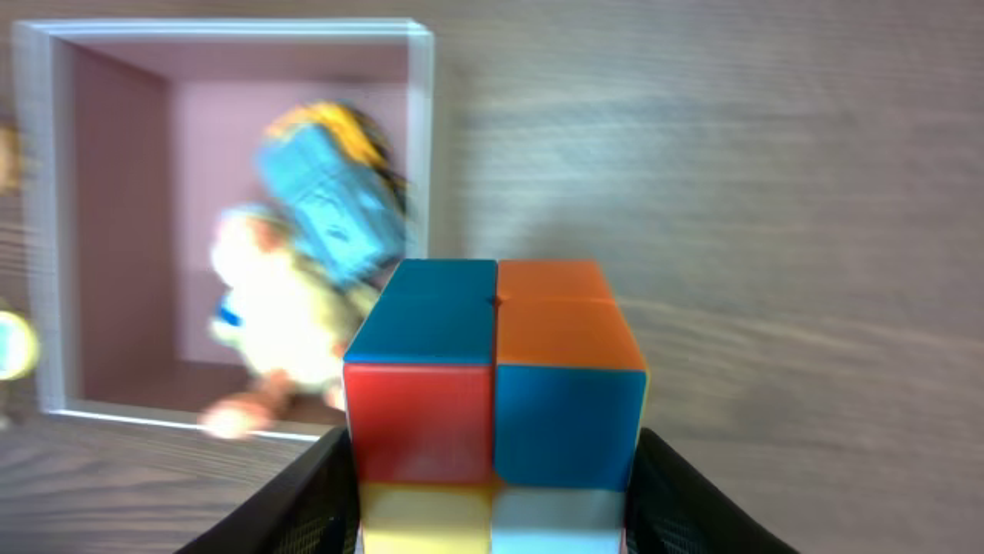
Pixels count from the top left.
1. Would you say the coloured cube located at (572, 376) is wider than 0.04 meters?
No
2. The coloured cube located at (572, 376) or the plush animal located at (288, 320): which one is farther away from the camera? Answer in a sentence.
My answer is the plush animal.
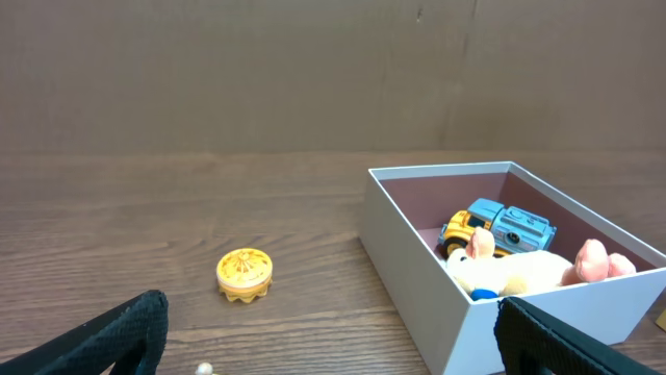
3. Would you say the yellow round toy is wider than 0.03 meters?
Yes
